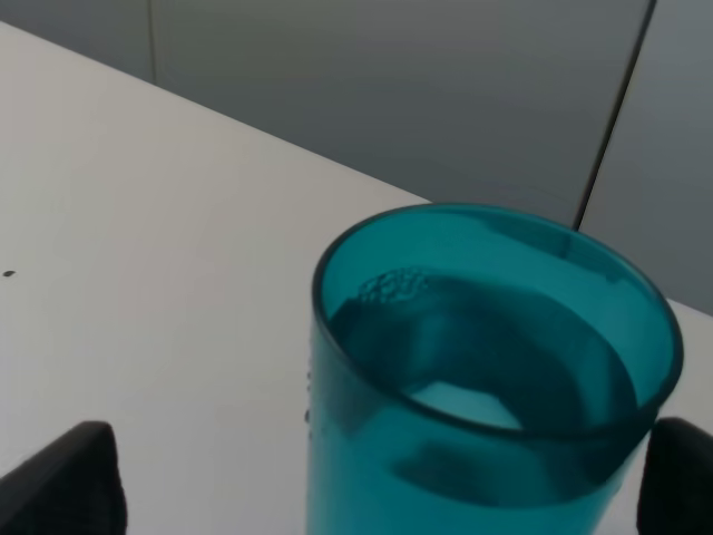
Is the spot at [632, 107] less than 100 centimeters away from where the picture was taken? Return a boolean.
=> True
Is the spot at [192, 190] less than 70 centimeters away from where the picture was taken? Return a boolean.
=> True
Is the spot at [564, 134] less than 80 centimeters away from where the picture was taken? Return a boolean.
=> True
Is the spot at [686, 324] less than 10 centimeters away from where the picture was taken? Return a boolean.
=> False
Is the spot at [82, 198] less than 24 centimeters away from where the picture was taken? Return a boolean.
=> False
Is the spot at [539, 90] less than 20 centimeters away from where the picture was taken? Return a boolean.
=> False
